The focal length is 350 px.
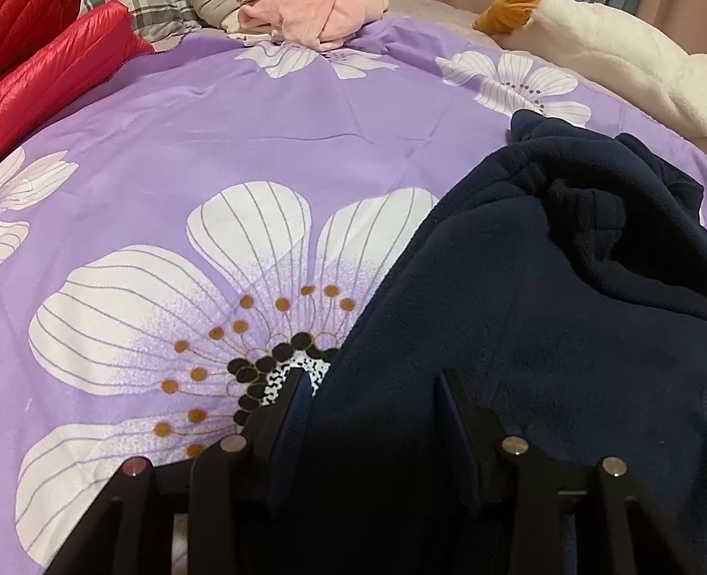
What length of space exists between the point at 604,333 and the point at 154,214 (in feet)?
0.707

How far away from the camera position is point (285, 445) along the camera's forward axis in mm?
78

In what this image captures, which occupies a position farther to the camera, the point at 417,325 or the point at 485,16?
the point at 485,16

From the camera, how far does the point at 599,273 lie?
0.460 ft

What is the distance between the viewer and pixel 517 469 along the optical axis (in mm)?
61

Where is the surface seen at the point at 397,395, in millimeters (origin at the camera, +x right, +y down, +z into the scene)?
(13, 31, 96)

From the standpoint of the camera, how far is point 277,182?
177 mm

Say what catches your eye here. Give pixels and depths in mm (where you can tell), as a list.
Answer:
- sheet (150, 150): 192 mm
- plush (656, 71)
- purple floral bedspread (161, 111): 237 mm
- quilted jacket (9, 54)

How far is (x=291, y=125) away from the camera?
0.226m

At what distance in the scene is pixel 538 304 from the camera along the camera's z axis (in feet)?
0.408

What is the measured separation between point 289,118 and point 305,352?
0.192 metres

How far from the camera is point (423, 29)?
406 millimetres

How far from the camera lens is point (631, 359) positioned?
0.105 meters

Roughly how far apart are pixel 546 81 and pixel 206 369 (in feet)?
1.671

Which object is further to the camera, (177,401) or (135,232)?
(135,232)

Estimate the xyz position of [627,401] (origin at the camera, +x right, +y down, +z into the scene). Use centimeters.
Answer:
(10.0, 4.2, 9.2)

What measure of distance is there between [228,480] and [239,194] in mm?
142

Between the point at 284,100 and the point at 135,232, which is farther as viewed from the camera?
the point at 284,100
